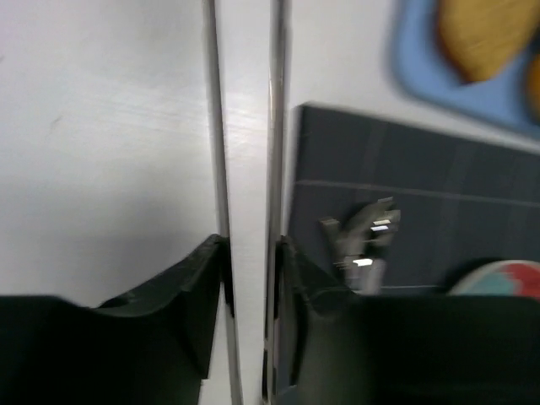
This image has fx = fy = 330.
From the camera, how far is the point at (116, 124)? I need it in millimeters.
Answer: 212mm
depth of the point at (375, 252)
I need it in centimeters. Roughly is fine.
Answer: 27cm
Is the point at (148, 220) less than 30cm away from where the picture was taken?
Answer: yes
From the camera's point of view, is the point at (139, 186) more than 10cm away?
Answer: yes
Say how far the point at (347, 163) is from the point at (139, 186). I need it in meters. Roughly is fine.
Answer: 0.16m
